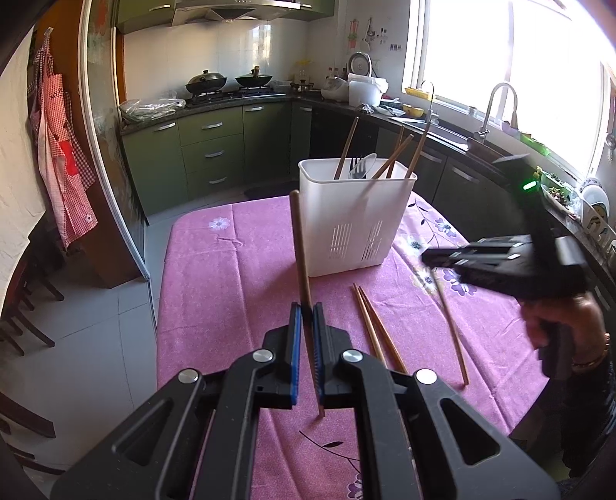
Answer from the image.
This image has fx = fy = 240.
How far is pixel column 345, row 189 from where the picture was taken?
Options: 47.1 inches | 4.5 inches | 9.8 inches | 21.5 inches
9.8 inches
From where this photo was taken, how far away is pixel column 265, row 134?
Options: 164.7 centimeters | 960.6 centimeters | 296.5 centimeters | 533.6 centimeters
164.7 centimeters
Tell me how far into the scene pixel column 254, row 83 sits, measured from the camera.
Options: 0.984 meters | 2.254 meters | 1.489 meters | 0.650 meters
1.489 meters
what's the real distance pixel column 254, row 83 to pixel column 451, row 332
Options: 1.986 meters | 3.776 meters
1.986 meters
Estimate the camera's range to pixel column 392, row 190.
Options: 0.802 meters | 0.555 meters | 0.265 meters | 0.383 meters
0.265 meters
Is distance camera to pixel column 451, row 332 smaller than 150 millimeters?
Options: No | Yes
No
